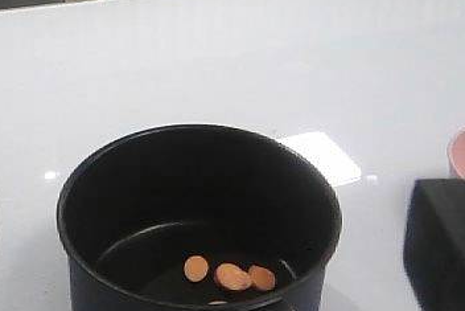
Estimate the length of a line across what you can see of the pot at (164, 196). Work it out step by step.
Physical span ≈ 14.7 cm
Edges: (72, 301), (328, 258)
Span in the image = √((328 − 72)² + (301 − 258)²) = 260 px
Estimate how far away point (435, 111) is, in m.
0.654
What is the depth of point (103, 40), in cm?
77.1
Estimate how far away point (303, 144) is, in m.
0.593
